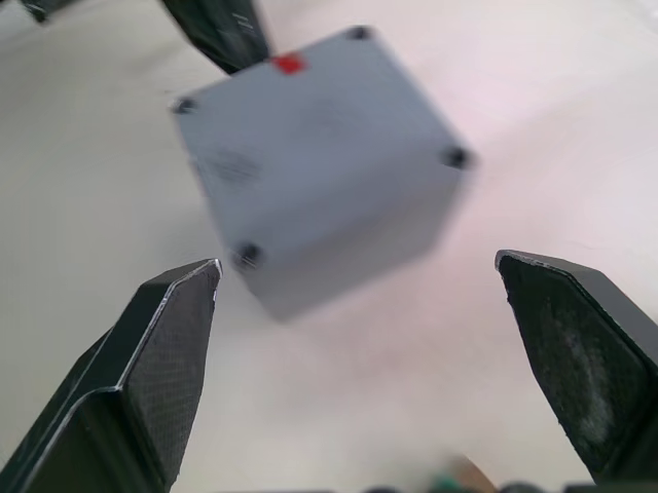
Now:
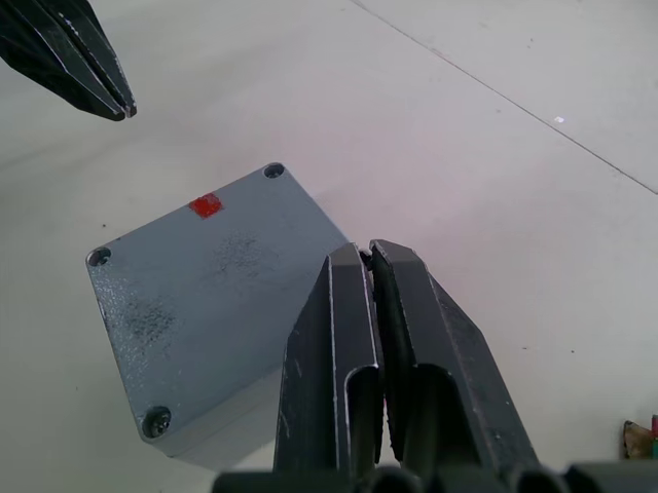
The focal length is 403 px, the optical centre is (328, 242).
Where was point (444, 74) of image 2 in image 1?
out of view
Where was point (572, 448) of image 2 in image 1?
hidden
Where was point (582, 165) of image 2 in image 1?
out of view
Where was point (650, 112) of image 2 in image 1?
out of view
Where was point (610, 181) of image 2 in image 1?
out of view
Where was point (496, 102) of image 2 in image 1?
out of view
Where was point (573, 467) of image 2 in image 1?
on the gripper
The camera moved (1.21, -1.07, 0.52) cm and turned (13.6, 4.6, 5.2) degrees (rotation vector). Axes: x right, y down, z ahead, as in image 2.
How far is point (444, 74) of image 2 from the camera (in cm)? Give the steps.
Match in image 1: out of view, so can't triangulate
Estimated depth ≈ 29.1 cm
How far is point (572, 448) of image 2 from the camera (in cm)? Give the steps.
Match in image 1: hidden, so can't triangulate
Estimated depth ≈ 14.5 cm
